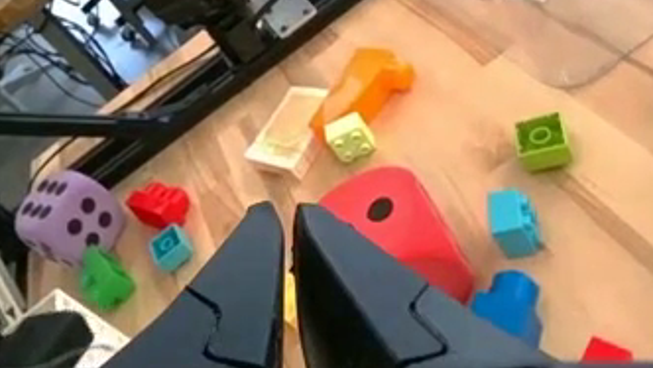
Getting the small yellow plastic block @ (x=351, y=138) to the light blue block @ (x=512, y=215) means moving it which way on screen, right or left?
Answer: Right
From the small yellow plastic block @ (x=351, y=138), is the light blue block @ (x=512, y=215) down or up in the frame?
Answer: Down
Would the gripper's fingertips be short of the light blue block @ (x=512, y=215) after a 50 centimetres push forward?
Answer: No
